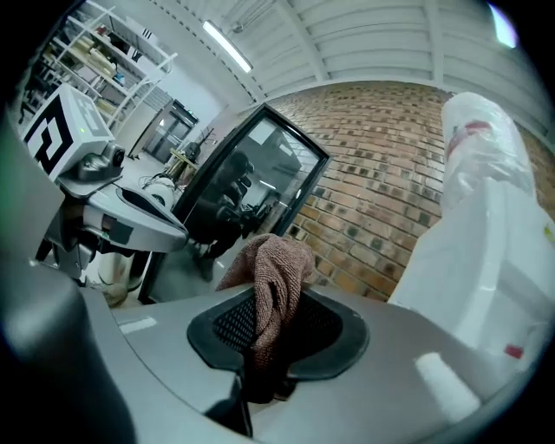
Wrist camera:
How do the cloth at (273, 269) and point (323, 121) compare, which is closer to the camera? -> The cloth at (273, 269) is the nearer one.
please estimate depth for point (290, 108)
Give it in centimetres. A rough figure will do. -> 128 cm.
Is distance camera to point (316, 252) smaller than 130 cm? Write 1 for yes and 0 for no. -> 1
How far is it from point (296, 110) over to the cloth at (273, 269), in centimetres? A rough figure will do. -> Looks like 164 cm.
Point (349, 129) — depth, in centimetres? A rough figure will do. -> Depth: 70 cm.
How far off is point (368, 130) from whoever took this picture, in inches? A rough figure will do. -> Point (368, 130) sits about 24 in away.
